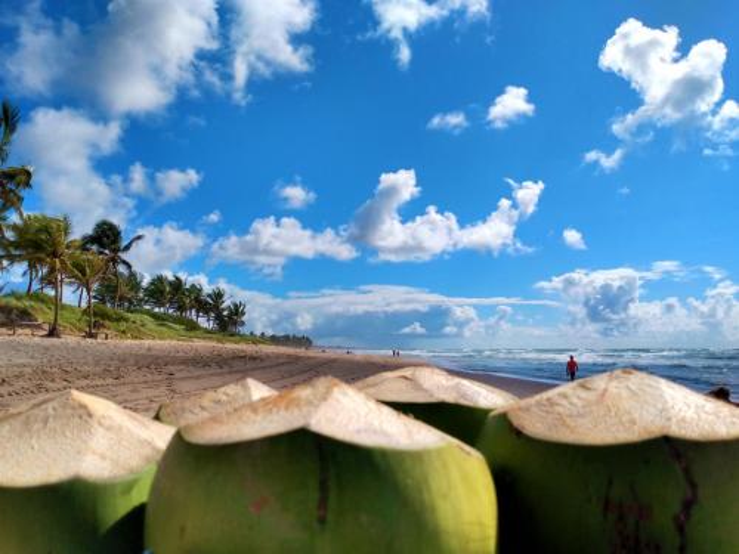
How far does the camera sit from the green coconut at <438, 399>? Measure in mm.
Answer:
I'd say 661mm.
I want to know how far pixel <376, 463> is from the camera. Measure in mm.
Answer:
I'd say 637mm.
How far does the green coconut at <438, 399> sit from pixel <141, 469>? Measure in mm.
Answer:
Close to 225mm.
Along the viewing direction, how far away is pixel <327, 451>? Measure in mm.
Answer:
It's 637mm away.
what is distance of pixel <3, 443> to the camera
Measure in mm.
Answer:
653mm from the camera.
distance from camera to pixel <141, 469>? Measure in mm.
Answer:
Approximately 652mm.
